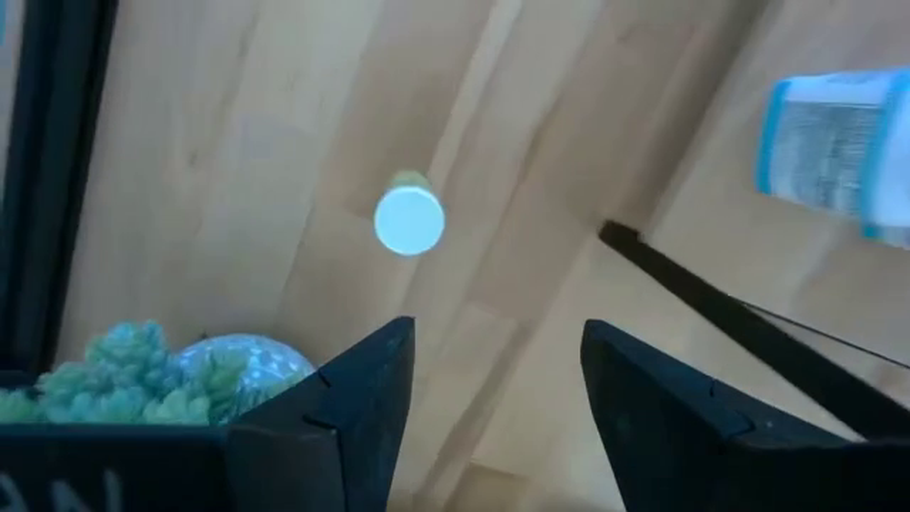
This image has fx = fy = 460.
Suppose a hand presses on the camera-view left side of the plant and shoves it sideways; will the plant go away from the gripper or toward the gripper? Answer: Toward the gripper
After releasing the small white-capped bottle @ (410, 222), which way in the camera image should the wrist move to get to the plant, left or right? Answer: Left
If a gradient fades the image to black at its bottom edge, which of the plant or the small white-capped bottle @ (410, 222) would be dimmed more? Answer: The plant
